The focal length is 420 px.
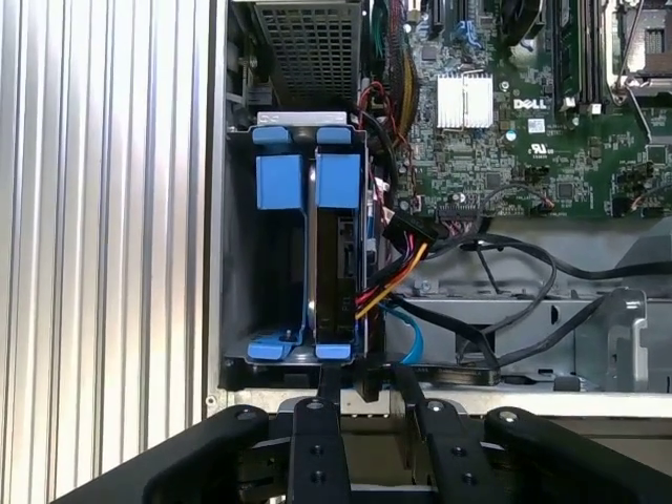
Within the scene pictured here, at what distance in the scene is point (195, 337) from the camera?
14.28 inches

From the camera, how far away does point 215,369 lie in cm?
19.0

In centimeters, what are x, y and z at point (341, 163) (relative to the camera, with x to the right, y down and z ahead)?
(0.2, -4.6, 20.2)

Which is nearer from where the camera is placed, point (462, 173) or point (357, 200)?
point (357, 200)

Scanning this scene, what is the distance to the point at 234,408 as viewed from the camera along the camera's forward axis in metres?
0.12

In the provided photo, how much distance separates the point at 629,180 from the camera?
0.32 metres

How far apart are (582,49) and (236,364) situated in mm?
339

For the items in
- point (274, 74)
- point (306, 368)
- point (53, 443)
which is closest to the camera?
point (306, 368)

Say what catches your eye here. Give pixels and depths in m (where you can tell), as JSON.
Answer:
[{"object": "blue cable", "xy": [418, 344]}, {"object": "disk", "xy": [274, 269], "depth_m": 0.326}, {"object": "black plug", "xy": [404, 226], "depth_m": 0.195}]

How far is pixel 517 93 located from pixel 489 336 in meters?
0.21

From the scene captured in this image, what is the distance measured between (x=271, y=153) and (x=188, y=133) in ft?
0.66

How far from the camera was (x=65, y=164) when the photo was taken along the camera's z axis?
0.37 m

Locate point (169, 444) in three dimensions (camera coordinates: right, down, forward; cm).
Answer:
(-3.9, 4.4, 9.6)

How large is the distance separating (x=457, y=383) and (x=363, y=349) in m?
0.04

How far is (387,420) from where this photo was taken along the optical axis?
0.18m

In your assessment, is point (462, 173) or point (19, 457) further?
point (19, 457)

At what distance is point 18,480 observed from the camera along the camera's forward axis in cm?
36.1

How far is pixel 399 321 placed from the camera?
24.1 cm
